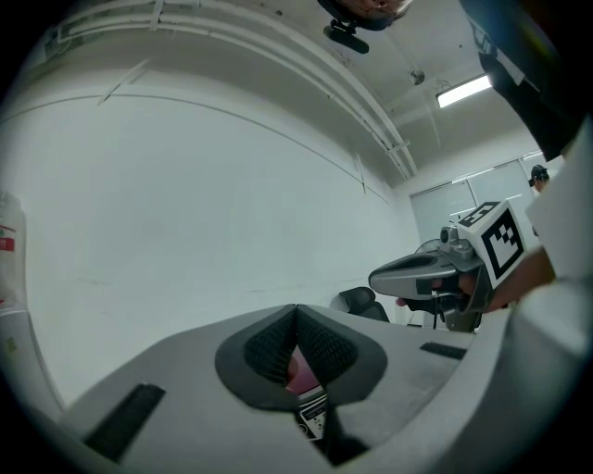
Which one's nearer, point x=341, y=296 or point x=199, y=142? Point x=199, y=142.
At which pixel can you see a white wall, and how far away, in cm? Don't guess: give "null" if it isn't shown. x=184, y=204, 54 cm
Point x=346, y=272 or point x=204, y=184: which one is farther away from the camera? Point x=346, y=272.
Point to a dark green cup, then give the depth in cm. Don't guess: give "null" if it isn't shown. null
